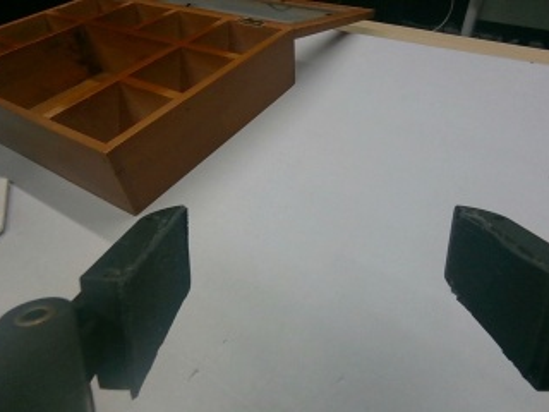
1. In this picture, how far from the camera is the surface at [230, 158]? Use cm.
About 27.2 centimeters.
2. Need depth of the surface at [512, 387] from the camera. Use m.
About 0.151 meters.
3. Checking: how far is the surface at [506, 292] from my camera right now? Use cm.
About 7.4 centimeters.
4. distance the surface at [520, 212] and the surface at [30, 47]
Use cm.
About 39.6 centimeters.
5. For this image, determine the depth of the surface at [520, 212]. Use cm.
About 21.5 centimeters.
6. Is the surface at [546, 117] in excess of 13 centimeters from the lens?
Yes.
